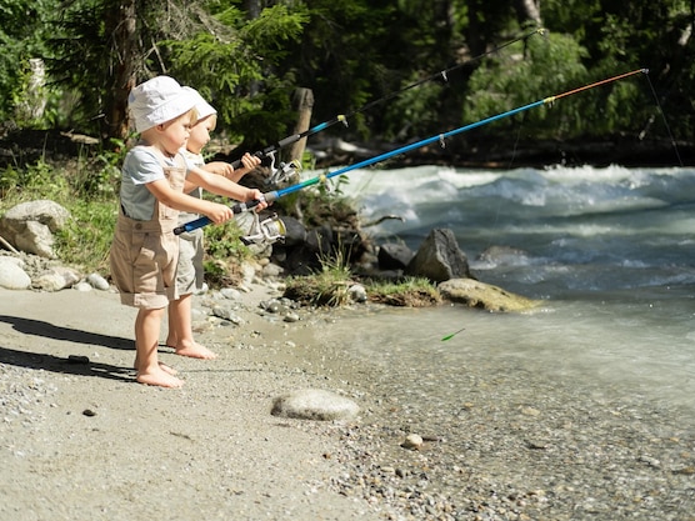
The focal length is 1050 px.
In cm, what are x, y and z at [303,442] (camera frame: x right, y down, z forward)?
(-21, 87, 504)

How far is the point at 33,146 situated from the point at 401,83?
9826 millimetres

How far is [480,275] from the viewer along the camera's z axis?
10.4m

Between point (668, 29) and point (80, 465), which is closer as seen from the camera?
point (80, 465)

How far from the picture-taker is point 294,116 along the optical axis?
1103 cm

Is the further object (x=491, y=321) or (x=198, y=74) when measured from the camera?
(x=198, y=74)

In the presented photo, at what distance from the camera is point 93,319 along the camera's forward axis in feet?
23.1

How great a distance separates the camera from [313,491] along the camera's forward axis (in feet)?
14.6

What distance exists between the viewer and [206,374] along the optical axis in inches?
239

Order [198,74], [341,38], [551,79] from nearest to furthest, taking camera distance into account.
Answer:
[198,74]
[341,38]
[551,79]

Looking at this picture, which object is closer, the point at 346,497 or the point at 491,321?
the point at 346,497

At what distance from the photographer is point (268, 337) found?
24.2 feet

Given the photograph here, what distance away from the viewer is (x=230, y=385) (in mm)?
5876

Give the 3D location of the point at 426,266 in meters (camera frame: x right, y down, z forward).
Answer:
(0.72, 0.06, 9.48)

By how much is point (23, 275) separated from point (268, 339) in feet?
6.17

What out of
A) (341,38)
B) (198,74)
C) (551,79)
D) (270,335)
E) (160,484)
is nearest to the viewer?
(160,484)

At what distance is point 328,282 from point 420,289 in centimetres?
81

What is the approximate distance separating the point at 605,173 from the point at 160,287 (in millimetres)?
14002

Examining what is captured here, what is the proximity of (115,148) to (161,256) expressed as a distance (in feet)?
16.0

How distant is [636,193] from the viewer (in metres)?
16.3

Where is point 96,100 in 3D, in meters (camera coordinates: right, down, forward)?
(-2.54, -1.62, 10.69)

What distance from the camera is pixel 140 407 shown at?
522 centimetres

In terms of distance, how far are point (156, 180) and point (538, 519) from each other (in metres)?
2.55
